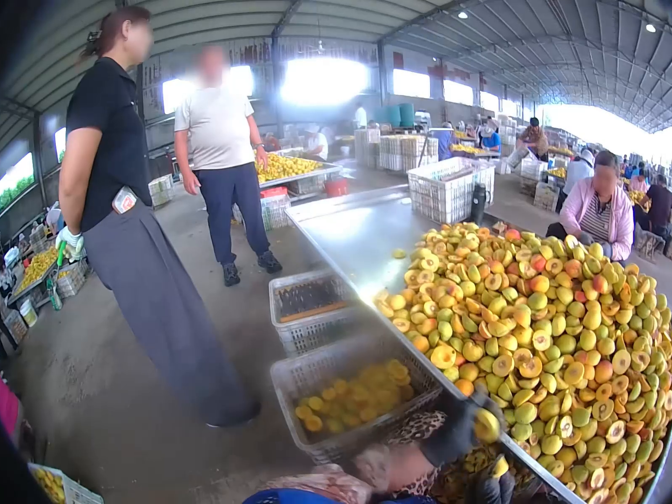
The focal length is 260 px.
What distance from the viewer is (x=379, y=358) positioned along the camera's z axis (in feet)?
3.402

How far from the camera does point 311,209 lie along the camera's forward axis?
193.5 centimetres

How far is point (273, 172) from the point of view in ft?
10.760

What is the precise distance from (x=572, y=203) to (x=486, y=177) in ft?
2.077

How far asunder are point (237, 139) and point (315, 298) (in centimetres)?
110.8

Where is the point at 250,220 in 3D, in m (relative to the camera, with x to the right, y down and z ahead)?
(-0.598, -0.217, 1.723)

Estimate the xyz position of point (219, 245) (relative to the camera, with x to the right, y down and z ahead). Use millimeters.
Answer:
(-862, -46, 1768)

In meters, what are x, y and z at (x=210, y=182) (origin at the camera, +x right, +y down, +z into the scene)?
(-0.818, -0.445, 1.492)

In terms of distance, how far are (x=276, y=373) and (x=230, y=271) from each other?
123.1 cm

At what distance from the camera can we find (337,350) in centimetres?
95.1

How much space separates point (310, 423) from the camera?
82.9 centimetres

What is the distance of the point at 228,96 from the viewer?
4.297 ft

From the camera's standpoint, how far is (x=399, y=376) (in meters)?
0.969

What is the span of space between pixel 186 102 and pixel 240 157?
0.539m

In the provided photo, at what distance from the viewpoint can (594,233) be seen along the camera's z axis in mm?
939

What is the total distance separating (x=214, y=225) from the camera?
1632mm
